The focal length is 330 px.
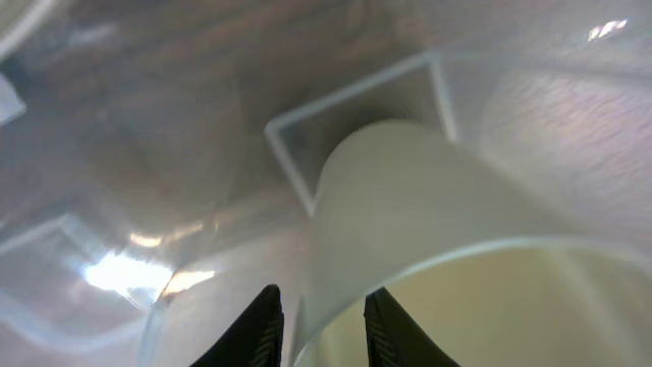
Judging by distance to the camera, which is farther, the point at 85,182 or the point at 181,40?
the point at 85,182

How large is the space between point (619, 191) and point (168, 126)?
0.692 ft

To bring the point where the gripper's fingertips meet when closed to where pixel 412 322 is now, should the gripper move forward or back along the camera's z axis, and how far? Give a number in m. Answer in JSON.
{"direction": "back", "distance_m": 0.025}

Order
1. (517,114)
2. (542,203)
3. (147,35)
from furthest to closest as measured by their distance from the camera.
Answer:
(542,203), (517,114), (147,35)

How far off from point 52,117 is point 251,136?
0.252ft

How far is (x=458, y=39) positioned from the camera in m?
0.122

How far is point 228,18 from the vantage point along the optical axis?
0.376ft

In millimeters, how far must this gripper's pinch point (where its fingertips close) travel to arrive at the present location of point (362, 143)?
65

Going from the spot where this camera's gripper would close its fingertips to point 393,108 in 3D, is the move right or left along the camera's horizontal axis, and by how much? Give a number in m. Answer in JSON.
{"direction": "right", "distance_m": 0.028}

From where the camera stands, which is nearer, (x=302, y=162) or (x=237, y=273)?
(x=302, y=162)

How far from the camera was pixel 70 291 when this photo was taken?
0.568 feet

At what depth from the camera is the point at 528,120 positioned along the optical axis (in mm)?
140

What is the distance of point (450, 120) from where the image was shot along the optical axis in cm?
13.8

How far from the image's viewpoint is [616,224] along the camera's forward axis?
17.1cm

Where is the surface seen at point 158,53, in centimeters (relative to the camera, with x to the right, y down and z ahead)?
(-6.1, -4.7, 11.9)

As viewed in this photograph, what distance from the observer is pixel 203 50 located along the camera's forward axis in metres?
0.119

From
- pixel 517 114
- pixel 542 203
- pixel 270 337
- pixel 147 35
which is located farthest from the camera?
pixel 542 203

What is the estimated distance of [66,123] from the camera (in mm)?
130

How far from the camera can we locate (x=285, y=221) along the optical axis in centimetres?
15.8

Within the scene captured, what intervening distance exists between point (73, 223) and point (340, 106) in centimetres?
13.4

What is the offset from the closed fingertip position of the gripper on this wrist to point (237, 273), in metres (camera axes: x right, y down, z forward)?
(-0.046, 0.013, 0.078)

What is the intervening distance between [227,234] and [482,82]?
0.430ft

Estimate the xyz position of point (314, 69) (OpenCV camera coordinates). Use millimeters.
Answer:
(-5, -43, 125)

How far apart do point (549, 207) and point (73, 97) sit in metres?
0.215

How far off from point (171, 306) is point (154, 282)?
1.9cm

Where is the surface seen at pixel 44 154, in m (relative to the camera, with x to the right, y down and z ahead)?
(-0.117, -0.012, 0.135)
